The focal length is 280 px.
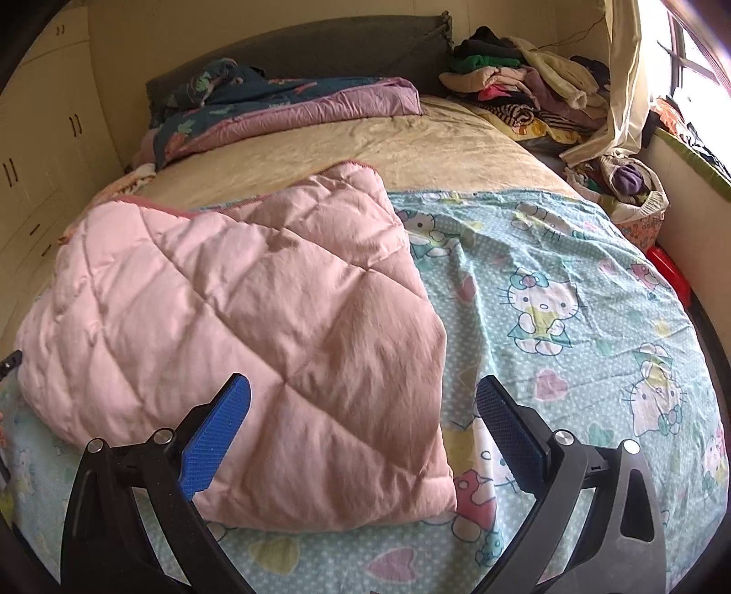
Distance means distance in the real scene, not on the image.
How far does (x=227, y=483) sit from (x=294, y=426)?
5.3 cm

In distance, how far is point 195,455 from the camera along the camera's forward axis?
0.061 meters

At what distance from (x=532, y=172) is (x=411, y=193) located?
313 mm

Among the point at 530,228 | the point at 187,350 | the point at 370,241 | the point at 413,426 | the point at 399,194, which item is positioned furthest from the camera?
the point at 399,194

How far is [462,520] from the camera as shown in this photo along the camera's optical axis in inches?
4.95

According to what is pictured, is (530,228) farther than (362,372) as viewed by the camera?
Yes

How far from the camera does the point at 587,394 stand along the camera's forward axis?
0.559 ft

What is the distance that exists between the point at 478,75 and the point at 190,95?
140.0cm

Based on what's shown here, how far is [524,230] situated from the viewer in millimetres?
329

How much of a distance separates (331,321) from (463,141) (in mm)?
691

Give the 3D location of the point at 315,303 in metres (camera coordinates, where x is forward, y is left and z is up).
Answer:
(0.147, 0.026, -0.002)

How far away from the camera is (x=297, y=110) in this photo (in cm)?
87.6

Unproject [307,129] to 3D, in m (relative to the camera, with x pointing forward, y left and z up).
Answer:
(0.859, 0.202, 0.610)

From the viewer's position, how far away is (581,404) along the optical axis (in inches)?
6.53

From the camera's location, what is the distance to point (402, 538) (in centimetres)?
12.5

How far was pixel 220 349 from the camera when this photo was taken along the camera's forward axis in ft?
0.453

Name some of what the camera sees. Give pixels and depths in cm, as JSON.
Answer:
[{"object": "tan bed", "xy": [411, 141], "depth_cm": 62.9}]

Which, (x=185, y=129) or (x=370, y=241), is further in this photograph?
(x=185, y=129)
